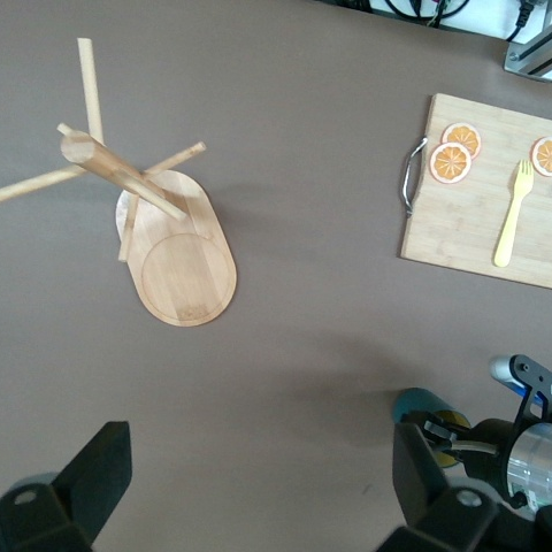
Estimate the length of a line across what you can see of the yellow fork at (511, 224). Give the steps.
Real size: about 15.6 cm
Edge pixels: (501, 266), (529, 161)
Apparent size = sqrt((529 - 501)^2 + (266 - 161)^2) = 109 px
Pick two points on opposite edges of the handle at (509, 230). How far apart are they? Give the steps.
Real size: about 10.0 cm
Edge pixels: (500, 265), (519, 199)
Apparent size = sqrt((519 - 500)^2 + (265 - 199)^2) = 69 px
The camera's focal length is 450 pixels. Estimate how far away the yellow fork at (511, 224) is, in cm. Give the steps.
Distance from the camera = focal length * real size / apparent size = 450 * 15.6 / 109 = 64.4 cm
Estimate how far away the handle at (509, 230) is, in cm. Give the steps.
Distance from the camera = focal length * real size / apparent size = 450 * 10.0 / 69 = 65.2 cm
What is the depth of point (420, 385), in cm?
66.6
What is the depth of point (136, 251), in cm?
60.7
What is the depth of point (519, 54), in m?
0.632
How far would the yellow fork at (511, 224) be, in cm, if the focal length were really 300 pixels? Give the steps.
Distance from the camera = focal length * real size / apparent size = 300 * 15.6 / 109 = 42.9 cm
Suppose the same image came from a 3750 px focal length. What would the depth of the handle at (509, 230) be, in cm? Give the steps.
Distance from the camera = focal length * real size / apparent size = 3750 * 10.0 / 69 = 543.5 cm
